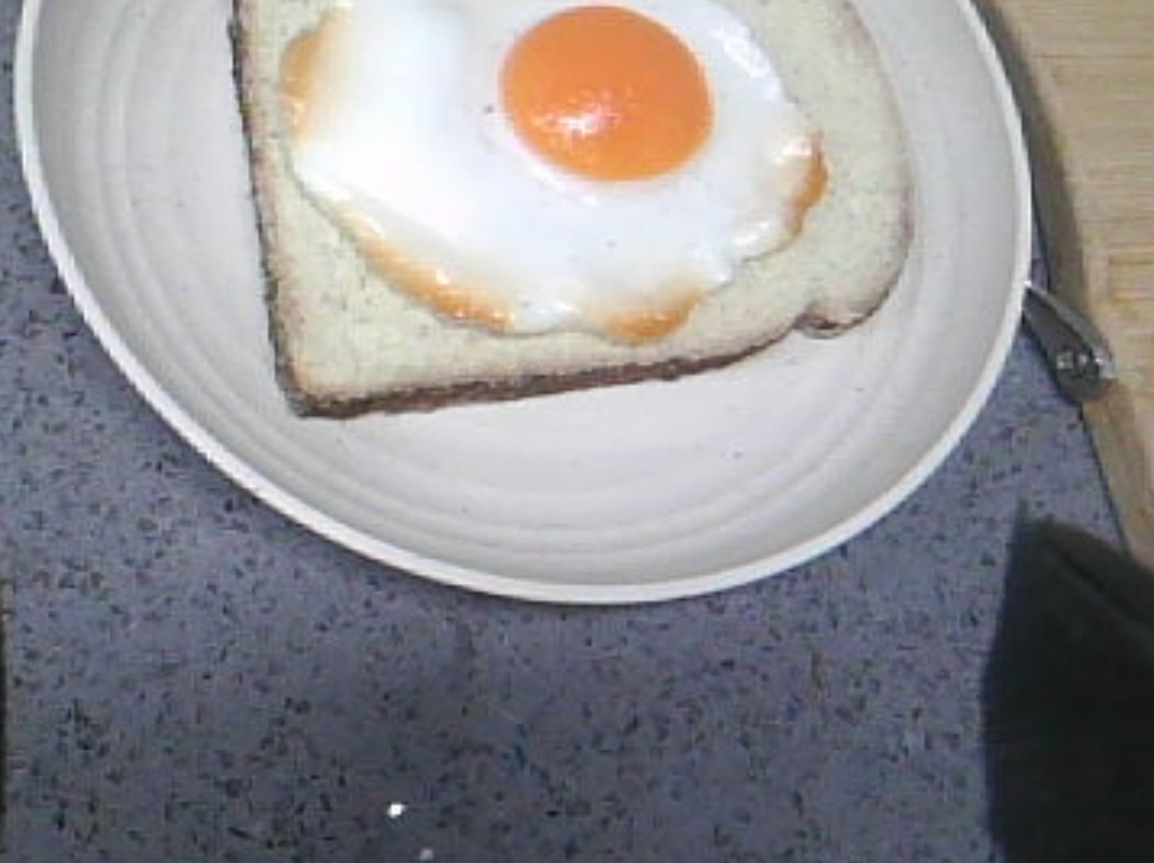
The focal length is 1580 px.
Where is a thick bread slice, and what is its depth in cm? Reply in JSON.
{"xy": [353, 344], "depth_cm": 28.4}
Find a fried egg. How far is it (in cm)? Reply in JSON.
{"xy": [557, 143], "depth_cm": 30.3}
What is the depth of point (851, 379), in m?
0.315
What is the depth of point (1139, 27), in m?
0.369
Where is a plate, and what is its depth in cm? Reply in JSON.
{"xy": [699, 483], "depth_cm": 29.8}
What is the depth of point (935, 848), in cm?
28.2
